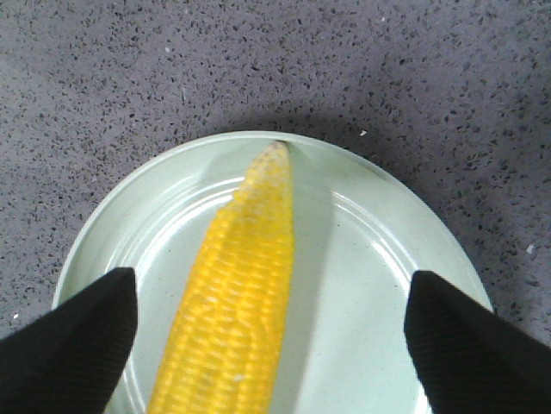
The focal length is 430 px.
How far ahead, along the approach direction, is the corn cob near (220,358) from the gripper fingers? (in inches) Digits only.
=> 0.9
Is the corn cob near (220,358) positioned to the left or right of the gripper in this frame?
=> left
